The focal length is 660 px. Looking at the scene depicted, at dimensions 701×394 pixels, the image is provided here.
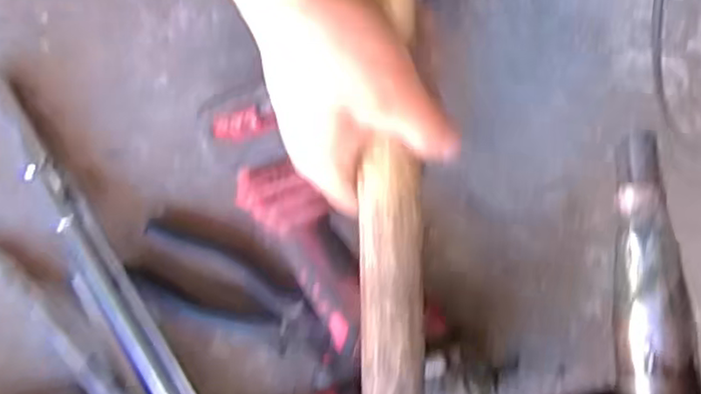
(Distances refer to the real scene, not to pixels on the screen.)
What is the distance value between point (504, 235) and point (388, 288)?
7.75 inches

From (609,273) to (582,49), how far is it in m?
0.18

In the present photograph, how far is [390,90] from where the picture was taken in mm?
279

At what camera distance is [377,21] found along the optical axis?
0.905 ft

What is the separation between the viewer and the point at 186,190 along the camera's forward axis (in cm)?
52.0

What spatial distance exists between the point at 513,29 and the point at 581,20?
0.06 meters

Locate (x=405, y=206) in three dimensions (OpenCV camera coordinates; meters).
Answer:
(0.029, 0.004, 0.318)

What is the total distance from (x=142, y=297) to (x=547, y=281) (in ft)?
0.95

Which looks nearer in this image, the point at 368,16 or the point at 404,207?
the point at 368,16

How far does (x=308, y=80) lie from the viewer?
290 mm

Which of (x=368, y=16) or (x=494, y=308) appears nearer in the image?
(x=368, y=16)

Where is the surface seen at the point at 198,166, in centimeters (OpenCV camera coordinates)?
(-11.2, -2.5, 52.4)

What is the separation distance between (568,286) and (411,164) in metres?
0.22

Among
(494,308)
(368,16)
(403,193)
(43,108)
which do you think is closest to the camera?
(368,16)

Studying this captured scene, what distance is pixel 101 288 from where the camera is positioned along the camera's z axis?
0.50 meters

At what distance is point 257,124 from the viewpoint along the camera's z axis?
447mm

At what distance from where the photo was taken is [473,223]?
0.49 metres

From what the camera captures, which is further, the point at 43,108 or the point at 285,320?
the point at 43,108

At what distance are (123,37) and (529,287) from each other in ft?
1.22

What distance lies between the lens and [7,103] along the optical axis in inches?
21.01

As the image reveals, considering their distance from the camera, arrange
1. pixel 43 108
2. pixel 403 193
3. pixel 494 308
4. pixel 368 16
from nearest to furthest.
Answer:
pixel 368 16 < pixel 403 193 < pixel 494 308 < pixel 43 108

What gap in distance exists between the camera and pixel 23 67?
0.55 m

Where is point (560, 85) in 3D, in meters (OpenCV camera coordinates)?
(0.166, -0.088, 0.497)
